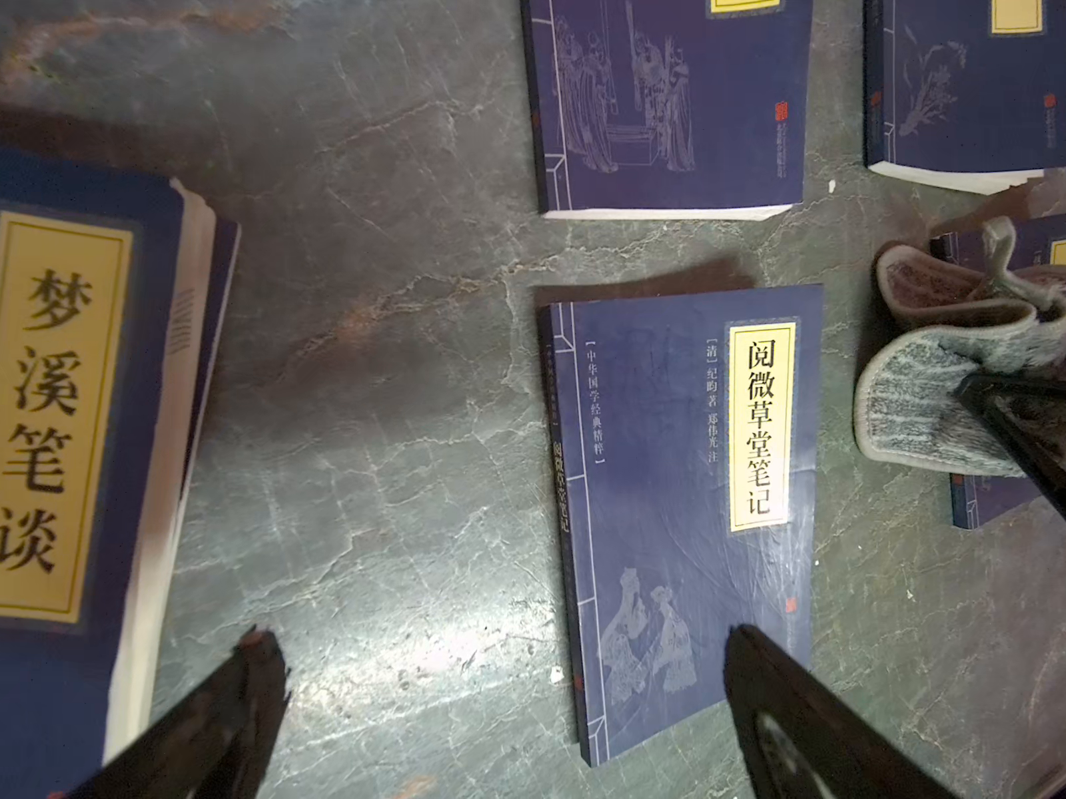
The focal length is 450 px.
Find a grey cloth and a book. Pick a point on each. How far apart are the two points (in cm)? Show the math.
Grey cloth: pixel (1032, 323), depth ≈ 21.9 cm
Book: pixel (681, 381), depth ≈ 20.7 cm
Offset across the image ≈ 17.8 cm
Depth offset = 21.9 − 20.7 = 1.2 cm
Distance = √(offset across the image² + depth offset²) = √(17.8² + 1.2²) = 17.8 cm
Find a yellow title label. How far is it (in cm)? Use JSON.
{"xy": [59, 264], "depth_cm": 11.1}
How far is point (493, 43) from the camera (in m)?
0.18
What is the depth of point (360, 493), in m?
0.17
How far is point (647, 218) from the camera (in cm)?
21.1
